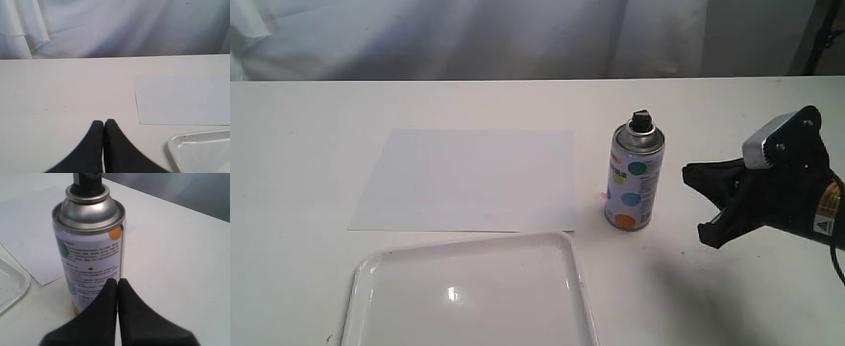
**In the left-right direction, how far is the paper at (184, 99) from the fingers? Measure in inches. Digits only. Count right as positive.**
7.8

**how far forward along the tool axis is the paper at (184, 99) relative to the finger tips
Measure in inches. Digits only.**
13.7

